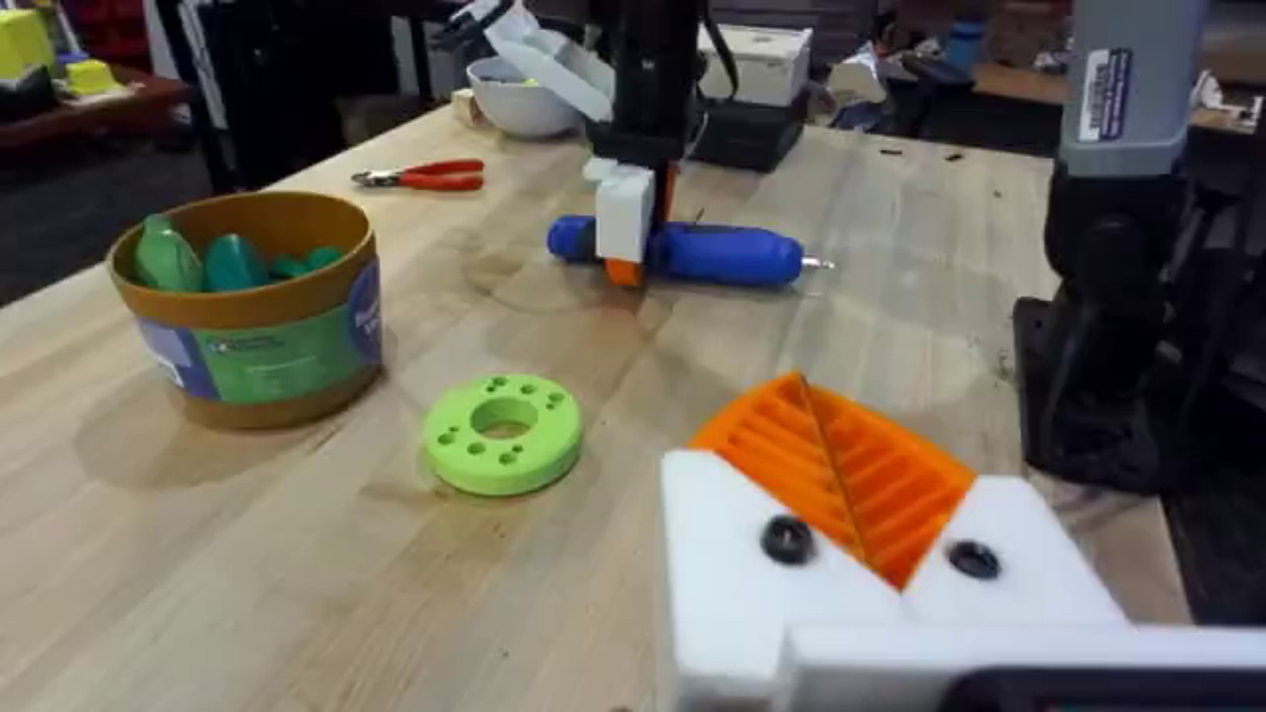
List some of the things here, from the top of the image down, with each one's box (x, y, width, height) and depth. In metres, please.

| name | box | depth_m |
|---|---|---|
| white box | [698, 26, 115, 81] | 0.767 |
| white bowl | [467, 57, 113, 81] | 0.818 |
| red handled pliers | [352, 160, 133, 32] | 0.759 |
| brown round container | [107, 192, 275, 237] | 0.397 |
| green plastic object | [135, 216, 69, 77] | 0.408 |
| green plastic object | [206, 233, 63, 60] | 0.412 |
| green plastic object | [307, 247, 35, 24] | 0.431 |
| green plastic object | [269, 255, 42, 26] | 0.434 |
| lime green plastic disc | [421, 374, 161, 122] | 0.423 |

